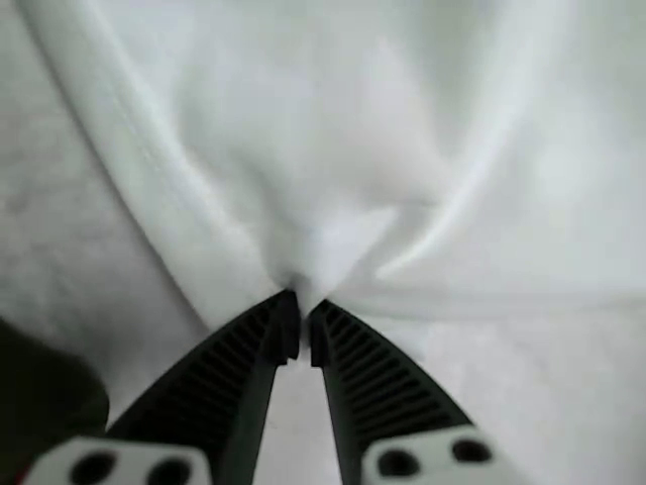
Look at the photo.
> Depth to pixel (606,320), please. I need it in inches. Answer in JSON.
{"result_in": 4.7}
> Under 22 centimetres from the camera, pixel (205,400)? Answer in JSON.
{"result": true}
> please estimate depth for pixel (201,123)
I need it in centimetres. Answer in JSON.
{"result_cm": 12.6}
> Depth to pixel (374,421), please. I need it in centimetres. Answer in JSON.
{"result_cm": 9.6}
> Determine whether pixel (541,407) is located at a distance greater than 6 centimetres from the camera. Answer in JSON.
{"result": true}
